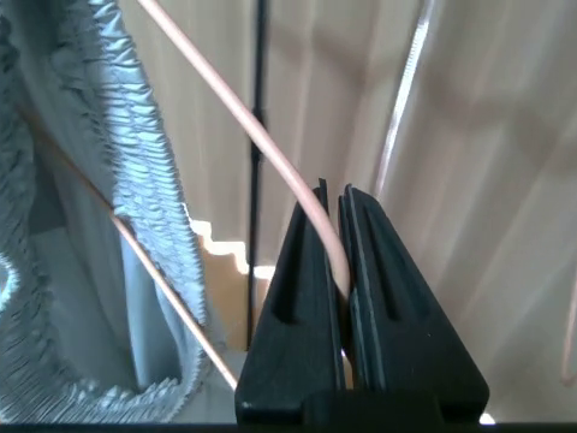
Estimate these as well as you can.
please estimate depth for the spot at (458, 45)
57.1 centimeters.
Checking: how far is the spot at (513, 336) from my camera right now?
83.3 centimeters.
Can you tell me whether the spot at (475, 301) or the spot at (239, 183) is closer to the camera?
The spot at (475, 301).
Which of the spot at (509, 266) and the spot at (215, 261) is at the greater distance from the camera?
The spot at (215, 261).
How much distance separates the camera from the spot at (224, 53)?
82.5 centimeters.
